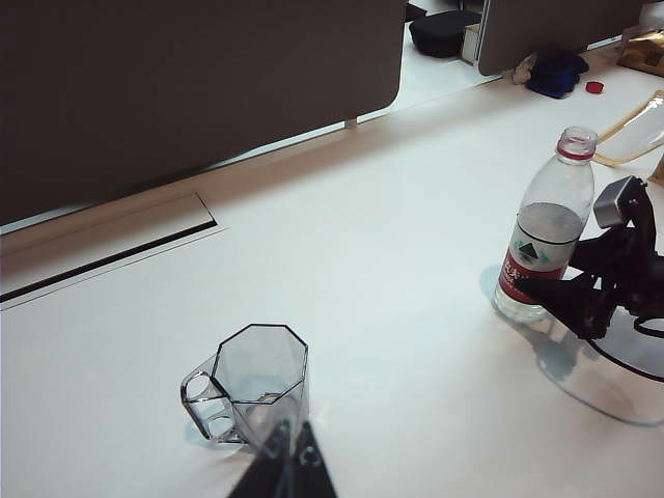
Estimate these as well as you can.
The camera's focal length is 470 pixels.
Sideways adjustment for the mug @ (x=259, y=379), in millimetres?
74 left
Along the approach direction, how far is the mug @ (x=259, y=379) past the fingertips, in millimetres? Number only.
284
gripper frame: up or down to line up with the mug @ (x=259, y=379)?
down
